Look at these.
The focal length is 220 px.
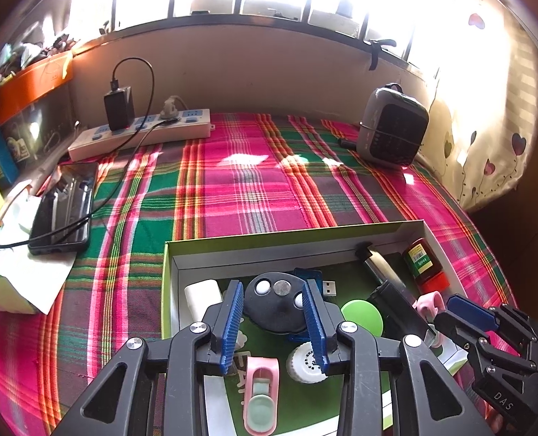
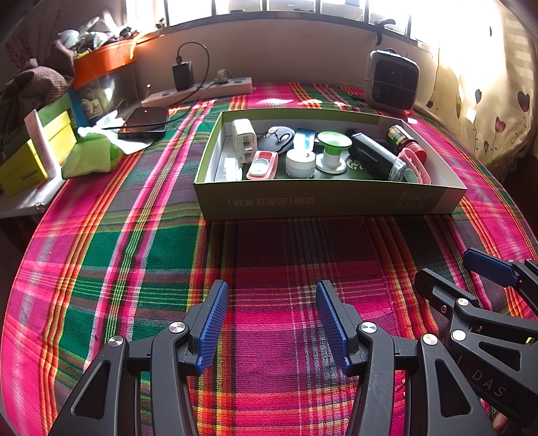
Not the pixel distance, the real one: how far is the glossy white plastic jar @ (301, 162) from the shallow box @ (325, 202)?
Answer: 4.7 cm
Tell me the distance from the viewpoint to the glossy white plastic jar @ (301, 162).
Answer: 17.9 cm
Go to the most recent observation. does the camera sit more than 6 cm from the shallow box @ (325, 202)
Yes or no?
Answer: yes
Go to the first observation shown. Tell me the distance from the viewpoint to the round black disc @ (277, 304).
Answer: 11.1 cm
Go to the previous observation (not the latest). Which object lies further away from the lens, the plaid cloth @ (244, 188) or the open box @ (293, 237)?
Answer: the plaid cloth
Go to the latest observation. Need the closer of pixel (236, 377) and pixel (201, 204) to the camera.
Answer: pixel (236, 377)
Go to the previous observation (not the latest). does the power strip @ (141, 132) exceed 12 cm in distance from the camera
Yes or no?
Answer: yes
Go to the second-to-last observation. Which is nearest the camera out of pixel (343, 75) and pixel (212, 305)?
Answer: pixel (212, 305)
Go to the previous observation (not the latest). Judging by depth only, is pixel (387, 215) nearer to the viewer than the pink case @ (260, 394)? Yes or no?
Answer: no
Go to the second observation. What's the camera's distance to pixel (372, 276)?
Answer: 12.8 cm
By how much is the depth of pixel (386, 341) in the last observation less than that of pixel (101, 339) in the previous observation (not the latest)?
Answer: 4.3 cm
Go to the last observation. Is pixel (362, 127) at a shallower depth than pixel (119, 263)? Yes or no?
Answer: no
